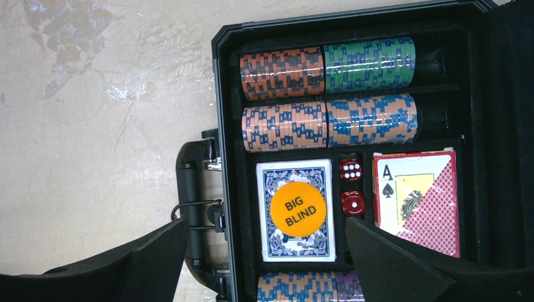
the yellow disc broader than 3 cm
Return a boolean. True
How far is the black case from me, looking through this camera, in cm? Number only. 20.5
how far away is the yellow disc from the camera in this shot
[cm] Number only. 23.9
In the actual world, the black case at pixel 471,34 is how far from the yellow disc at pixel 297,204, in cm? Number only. 19.0
